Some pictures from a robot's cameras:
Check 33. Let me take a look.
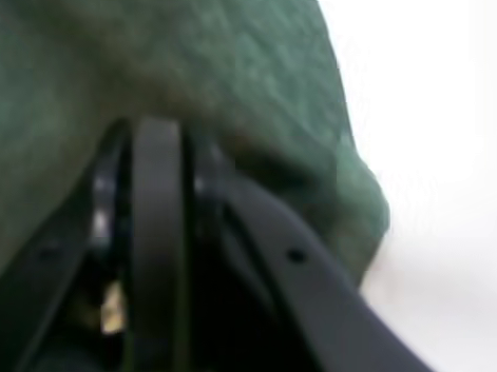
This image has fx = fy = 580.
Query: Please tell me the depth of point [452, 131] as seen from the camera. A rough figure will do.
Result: Roughly 0.15 m.
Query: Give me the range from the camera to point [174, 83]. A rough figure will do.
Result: I'd say 0.12 m.
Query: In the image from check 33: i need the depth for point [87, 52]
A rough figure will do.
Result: The camera is 0.13 m from point [87, 52].
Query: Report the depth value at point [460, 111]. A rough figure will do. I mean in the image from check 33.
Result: It's roughly 0.15 m from the lens.
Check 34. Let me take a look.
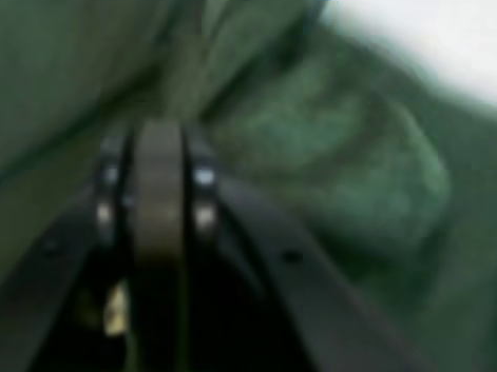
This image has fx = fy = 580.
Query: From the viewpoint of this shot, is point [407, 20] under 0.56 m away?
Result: yep
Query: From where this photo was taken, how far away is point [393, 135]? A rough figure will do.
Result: 0.21 m from the camera.
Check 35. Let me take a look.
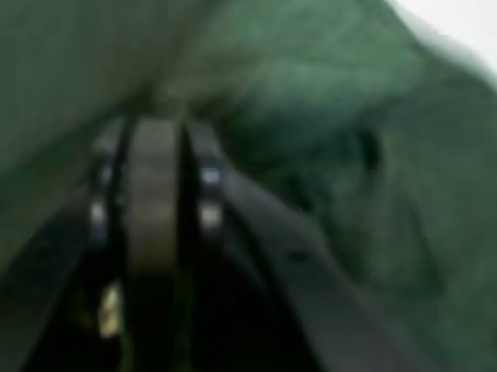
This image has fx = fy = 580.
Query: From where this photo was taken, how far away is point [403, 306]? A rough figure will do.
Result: Close to 0.21 m.
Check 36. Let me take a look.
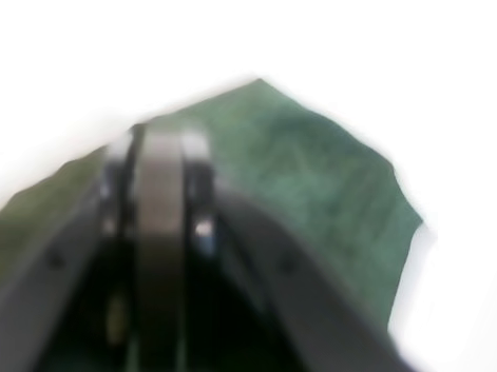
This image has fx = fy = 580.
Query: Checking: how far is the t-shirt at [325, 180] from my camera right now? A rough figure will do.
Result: Around 0.18 m.
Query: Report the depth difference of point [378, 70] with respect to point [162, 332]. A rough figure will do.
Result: Point [378, 70] sits 0.12 m further back.
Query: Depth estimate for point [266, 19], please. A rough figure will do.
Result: It's roughly 0.20 m from the lens.
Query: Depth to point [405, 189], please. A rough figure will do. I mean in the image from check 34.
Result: Point [405, 189] sits about 0.21 m away.
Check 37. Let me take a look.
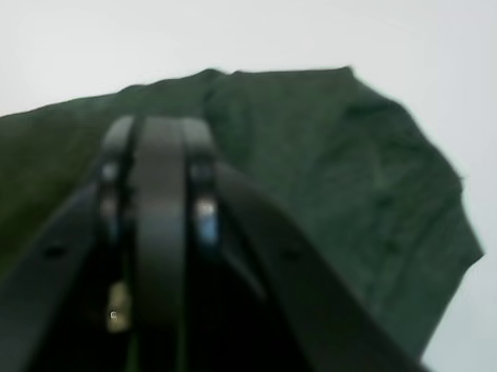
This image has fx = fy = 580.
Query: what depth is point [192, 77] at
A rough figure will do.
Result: It's about 0.19 m away.
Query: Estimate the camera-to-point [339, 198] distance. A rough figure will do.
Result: Its depth is about 0.18 m.
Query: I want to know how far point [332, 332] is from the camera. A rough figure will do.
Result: Depth: 0.07 m.
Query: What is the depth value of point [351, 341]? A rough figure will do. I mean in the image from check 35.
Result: Around 0.07 m.
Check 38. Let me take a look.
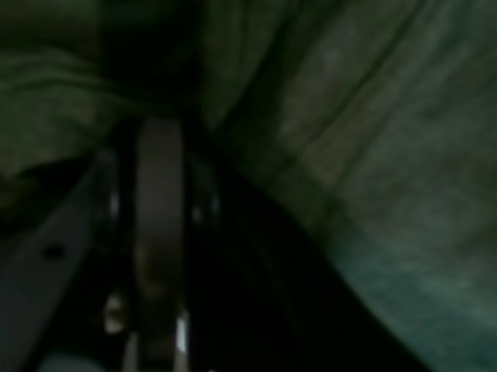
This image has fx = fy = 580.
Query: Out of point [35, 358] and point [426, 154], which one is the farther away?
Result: Point [426, 154], I'd say.
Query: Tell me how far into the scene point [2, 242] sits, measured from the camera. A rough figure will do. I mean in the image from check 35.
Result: Roughly 0.24 m from the viewpoint.
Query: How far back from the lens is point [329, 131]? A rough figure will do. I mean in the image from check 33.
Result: It's 0.13 m away.
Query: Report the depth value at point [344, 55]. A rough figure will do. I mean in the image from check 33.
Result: Roughly 0.14 m.
